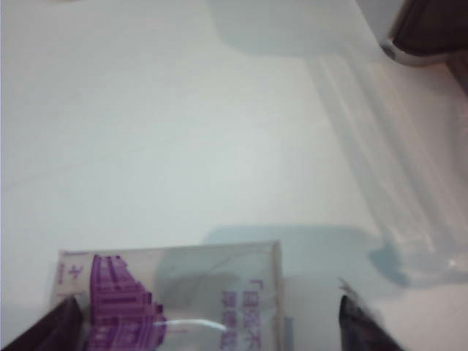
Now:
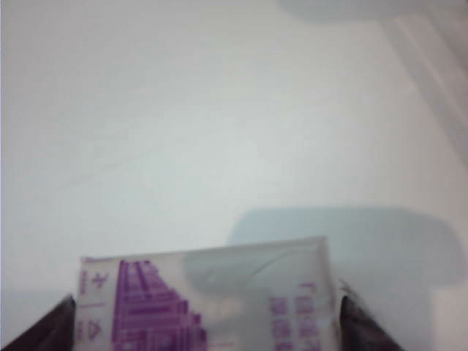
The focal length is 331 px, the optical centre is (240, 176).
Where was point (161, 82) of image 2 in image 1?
[100, 90]
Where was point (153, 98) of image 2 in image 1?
[92, 105]
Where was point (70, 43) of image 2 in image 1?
[12, 43]
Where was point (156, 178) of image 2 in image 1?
[86, 182]
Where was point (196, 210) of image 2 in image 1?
[123, 216]
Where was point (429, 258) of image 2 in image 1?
[327, 265]
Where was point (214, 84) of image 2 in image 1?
[153, 96]
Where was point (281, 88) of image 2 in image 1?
[215, 105]
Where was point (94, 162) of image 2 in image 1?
[25, 164]
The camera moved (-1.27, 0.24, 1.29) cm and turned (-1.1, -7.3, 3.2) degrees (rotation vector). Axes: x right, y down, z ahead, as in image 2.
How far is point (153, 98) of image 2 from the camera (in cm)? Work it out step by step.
In image 1: (92, 105)
Lens distortion: small
Without the rotation = (92, 105) rotated by (1.1, 7.3, -3.2) degrees = (136, 109)
Shift in x = 136 − 153 = -17 px
Pixels from centre = 136 − 240 = -104 px
Depth = (focal length × move right − pixels from centre × move ahead) ÷ shift = (331 × (-1.27) − (-104) × 1.29) ÷ (-17) = (-420.37 − (-134.16)) ÷ (-17) = -286.21 ÷ (-17) = 16.8 cm
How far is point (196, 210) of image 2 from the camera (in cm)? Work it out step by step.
In image 1: (123, 216)
Lens distortion: small
Without the rotation = (123, 216) rotated by (1.1, 7.3, -3.2) degrees = (171, 213)
Shift in x = 171 − 196 = -25 px
Pixels from centre = 171 − 240 = -69 px
Depth = (focal length × move right − pixels from centre × move ahead) ÷ shift = (331 × (-1.27) − (-69) × 1.29) ÷ (-25) = (-420.37 − (-89.01)) ÷ (-25) = -331.36 ÷ (-25) = 13.3 cm
